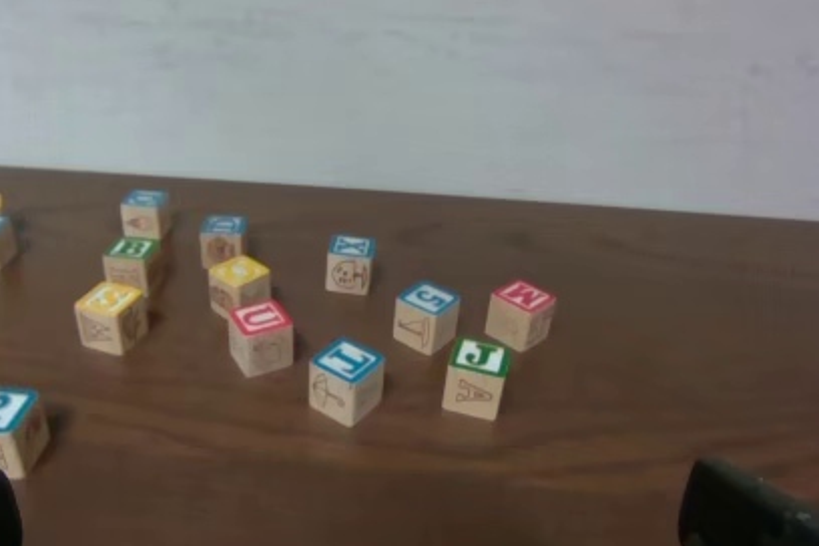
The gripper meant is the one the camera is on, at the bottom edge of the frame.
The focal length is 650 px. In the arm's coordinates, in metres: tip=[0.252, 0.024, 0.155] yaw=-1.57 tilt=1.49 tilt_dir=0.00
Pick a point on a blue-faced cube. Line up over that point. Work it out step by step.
Blue-faced cube: at (352, 251)
Spot straight below the gripper: below the picture
Gap right in the picture ≈ 0.008 m
Gap up in the picture ≈ 0.340 m
Picture right, in the arm's axes = (cos(yaw), sin(yaw)) = (cos(-1.57), sin(-1.57)) = (0.001, -1.000)
Picture up, in the arm's axes = (-sin(yaw), cos(yaw)) = (1.000, 0.001)
Move = gap right · picture right + gap up · picture up = 0.008 · (0.001, -1.000) + 0.340 · (1.000, 0.001) = (0.340, -0.008) m
Goal = tip + move = (0.252, 0.024) + (0.340, -0.008) = (0.592, 0.016) m
Distance to move = √(0.340² + (-0.008)²) = 0.340 m
Lined up before the move (within 0.02 m)? 0.340 ≥ 0.02, so no
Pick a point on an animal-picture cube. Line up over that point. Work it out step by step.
Animal-picture cube: at (520, 304)
Spot straight below the gripper: below the picture
Gap right in the picture ≈ 0.112 m
Gap up in the picture ≈ 0.281 m
Picture right, in the arm's axes = (cos(yaw), sin(yaw)) = (cos(-1.57), sin(-1.57)) = (0.001, -1.000)
Picture up, in the arm's axes = (-sin(yaw), cos(yaw)) = (1.000, 0.001)
Move = gap right · picture right + gap up · picture up = 0.112 · (0.001, -1.000) + 0.281 · (1.000, 0.001) = (0.281, -0.112) m
Goal = tip + move = (0.252, 0.024) + (0.281, -0.112) = (0.533, -0.088) m
Distance to move = √(0.281² + (-0.112)²) = 0.302 m
Lined up before the move (within 0.02 m)? 0.302 ≥ 0.02, so no
